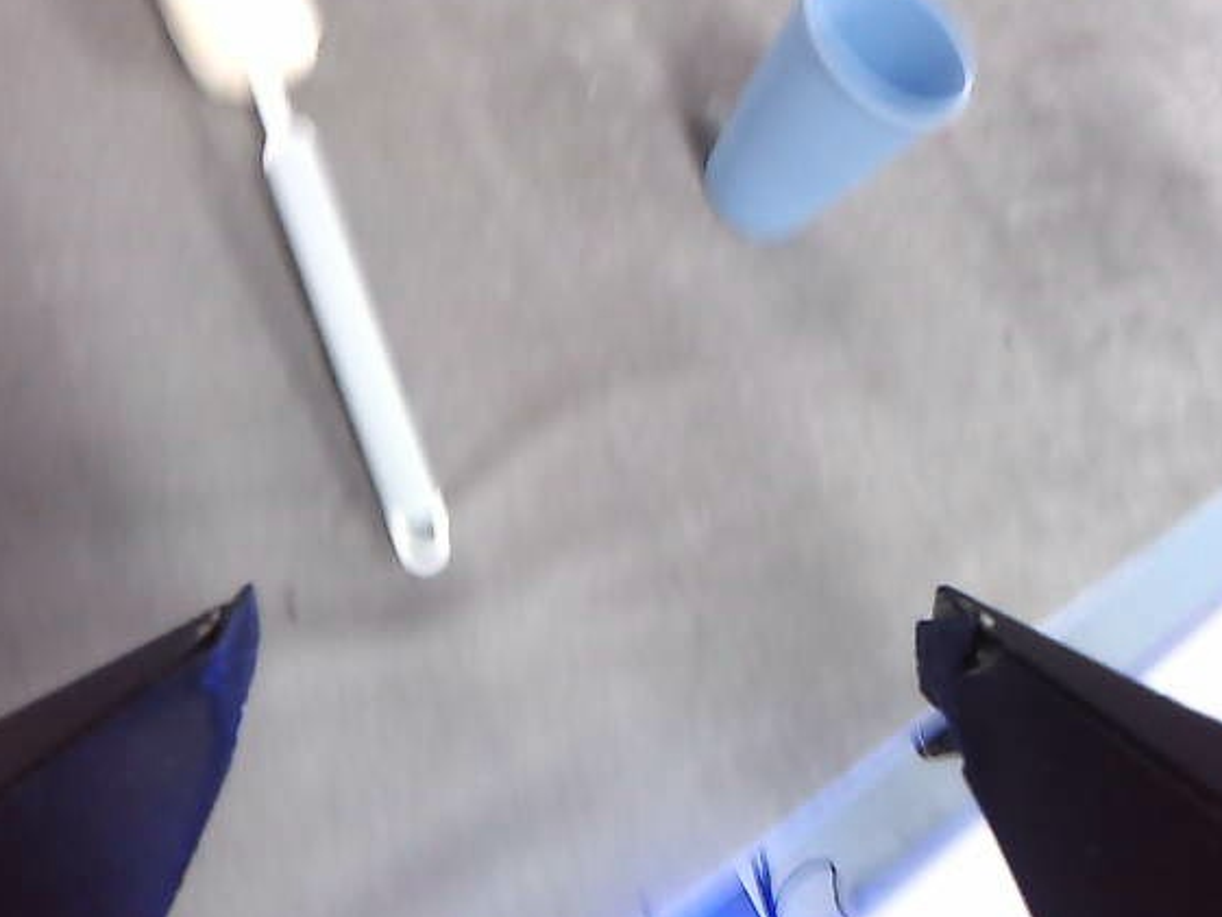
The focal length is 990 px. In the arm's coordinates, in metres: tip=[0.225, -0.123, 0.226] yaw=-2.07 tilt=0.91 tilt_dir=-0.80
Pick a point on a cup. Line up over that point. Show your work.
Cup: at (837, 129)
Spot straight below the gripper: (350, 820)
Error right in the picture ~ 0.155 m
Error up in the picture ~ 0.260 m
Picture right, in the arm's axes = (cos(yaw), sin(yaw)) = (cos(-2.07), sin(-2.07)) = (-0.479, -0.878)
Picture up, in the arm's axes = (-sin(yaw), cos(yaw)) = (0.878, -0.479)
Move = error right * picture right + error up * picture up = 0.155 * (-0.479, -0.878) + 0.260 * (0.878, -0.479) = (0.154, -0.261) m
Target = tip + move = (0.225, -0.123) + (0.154, -0.261) = (0.379, -0.384) m
Distance to move = sqrt(0.154**2 + (-0.261)**2) = 0.303 m
Lined up already (within 0.02 m)? 0.303 >= 0.02, so no
